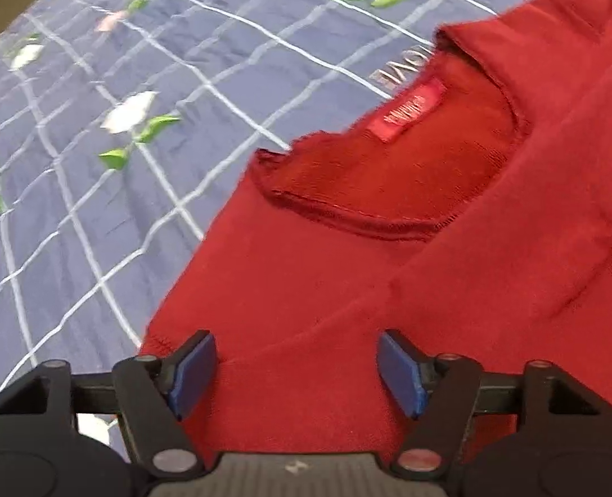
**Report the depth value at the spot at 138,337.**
around 20.1 centimeters

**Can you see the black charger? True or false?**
false

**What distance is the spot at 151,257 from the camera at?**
around 22.1 centimeters

